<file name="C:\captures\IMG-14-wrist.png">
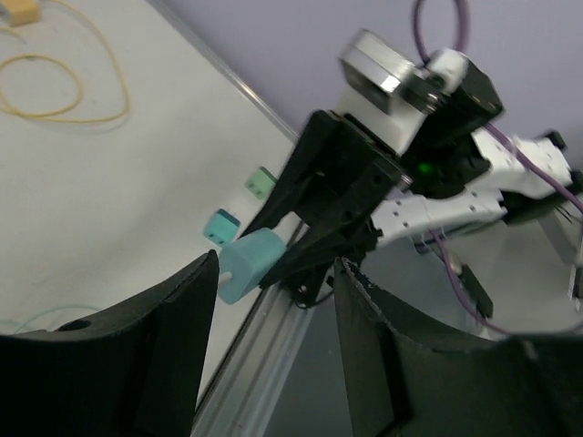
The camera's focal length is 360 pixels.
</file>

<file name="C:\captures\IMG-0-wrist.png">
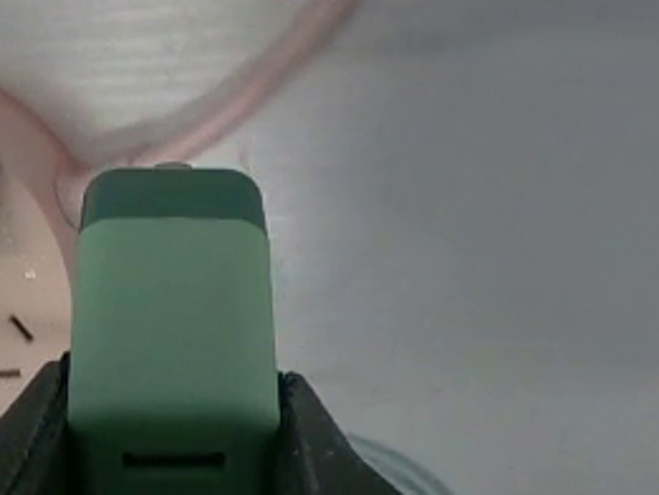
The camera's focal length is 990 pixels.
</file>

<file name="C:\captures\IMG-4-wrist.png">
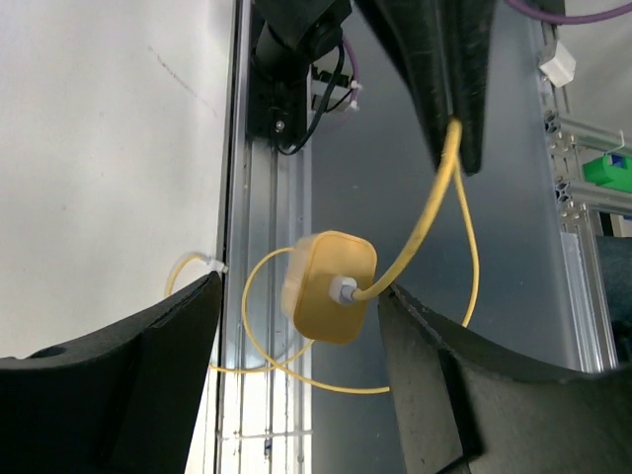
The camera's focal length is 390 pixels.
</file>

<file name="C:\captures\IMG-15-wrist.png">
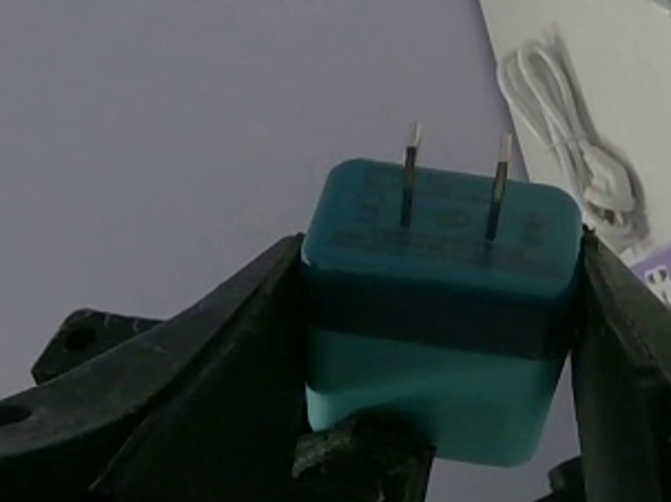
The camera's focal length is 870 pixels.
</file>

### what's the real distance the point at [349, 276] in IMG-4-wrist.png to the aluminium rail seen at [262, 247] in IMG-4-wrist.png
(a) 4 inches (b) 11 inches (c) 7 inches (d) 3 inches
(b)

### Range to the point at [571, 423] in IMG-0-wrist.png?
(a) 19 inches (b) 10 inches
(b)

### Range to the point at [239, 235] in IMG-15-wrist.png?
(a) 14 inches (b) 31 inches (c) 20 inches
(b)

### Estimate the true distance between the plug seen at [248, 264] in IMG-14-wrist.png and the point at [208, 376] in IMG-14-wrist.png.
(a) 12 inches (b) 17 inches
(a)

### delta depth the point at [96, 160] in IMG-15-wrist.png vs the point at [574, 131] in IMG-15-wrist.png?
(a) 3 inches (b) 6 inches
(b)

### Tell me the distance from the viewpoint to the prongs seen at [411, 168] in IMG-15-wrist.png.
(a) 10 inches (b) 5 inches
(b)

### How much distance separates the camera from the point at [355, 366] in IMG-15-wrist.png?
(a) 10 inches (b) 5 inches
(b)

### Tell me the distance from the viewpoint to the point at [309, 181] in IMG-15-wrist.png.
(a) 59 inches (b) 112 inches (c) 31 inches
(c)

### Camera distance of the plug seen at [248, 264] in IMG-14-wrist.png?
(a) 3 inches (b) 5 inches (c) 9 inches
(c)

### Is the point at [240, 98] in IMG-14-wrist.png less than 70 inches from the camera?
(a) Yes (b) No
(a)

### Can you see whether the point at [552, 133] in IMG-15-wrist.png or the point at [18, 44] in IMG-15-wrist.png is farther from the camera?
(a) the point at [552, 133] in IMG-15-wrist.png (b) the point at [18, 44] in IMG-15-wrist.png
(b)

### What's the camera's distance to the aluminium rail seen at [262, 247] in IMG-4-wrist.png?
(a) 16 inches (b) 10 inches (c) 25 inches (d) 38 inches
(a)

